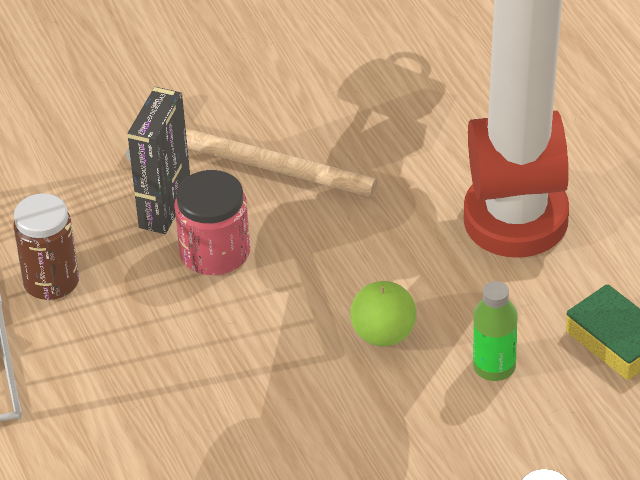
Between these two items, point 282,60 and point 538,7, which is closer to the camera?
point 538,7

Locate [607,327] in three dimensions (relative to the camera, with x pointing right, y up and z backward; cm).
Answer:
(34.1, -10.4, -316.9)

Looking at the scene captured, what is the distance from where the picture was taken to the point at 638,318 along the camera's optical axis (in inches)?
125.09

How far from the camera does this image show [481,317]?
10.181ft

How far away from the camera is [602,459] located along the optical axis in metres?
3.077

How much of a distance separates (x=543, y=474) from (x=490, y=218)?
18.72 inches

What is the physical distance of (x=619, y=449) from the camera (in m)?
3.086

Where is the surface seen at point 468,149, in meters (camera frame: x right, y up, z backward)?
(0.184, 0.112, -3.306)

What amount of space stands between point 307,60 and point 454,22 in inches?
8.27

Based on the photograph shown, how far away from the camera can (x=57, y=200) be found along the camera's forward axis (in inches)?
126.90

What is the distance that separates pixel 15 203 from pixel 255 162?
31.0cm

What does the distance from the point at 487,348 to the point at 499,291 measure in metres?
0.078

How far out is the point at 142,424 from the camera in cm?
313.8

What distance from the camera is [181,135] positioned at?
3.323 m

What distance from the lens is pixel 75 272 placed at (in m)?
3.274

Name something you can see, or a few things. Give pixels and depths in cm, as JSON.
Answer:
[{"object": "jar", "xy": [45, 246], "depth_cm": 320.6}, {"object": "box", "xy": [158, 158], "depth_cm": 325.9}]

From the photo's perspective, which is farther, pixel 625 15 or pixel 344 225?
pixel 625 15

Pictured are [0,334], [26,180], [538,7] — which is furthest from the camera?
[26,180]
